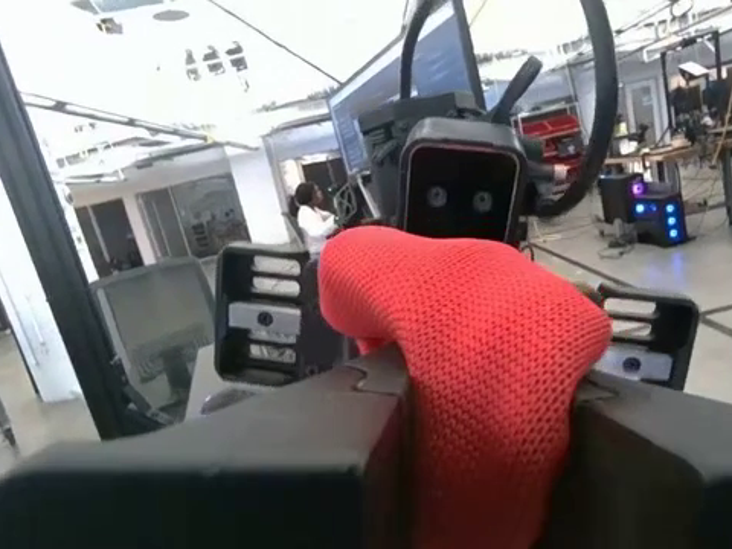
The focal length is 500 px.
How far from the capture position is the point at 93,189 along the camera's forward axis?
181.91 inches

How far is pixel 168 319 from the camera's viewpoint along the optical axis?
7.283ft

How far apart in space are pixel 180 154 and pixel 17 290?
5.704ft

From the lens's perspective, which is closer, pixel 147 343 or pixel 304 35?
pixel 147 343

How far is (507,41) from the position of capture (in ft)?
15.17

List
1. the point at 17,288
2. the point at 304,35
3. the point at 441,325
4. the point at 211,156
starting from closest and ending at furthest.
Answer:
the point at 441,325, the point at 17,288, the point at 304,35, the point at 211,156

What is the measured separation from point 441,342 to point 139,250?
5.14 metres

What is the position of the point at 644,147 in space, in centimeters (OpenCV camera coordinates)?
(292.1, -133.8, 496.3)

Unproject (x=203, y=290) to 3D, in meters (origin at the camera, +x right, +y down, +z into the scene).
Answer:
(-0.725, 0.072, 2.296)

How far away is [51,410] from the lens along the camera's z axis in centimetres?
387.8

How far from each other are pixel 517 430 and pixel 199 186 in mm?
5095

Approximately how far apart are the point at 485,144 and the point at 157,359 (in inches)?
87.71

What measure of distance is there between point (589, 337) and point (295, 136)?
510.9 cm

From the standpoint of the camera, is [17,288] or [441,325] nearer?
[441,325]

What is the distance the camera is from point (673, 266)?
13.063 ft

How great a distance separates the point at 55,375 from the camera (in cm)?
405.6

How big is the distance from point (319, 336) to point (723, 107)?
555.2cm

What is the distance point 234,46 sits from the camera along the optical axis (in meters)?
4.65

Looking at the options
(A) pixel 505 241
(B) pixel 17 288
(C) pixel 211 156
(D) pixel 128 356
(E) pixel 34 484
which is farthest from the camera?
(C) pixel 211 156

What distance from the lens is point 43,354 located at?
402.6 centimetres

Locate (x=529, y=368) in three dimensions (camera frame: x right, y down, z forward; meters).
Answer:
(0.023, 0.013, 0.069)

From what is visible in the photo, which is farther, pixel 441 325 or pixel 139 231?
pixel 139 231

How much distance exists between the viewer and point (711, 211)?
5.04 m
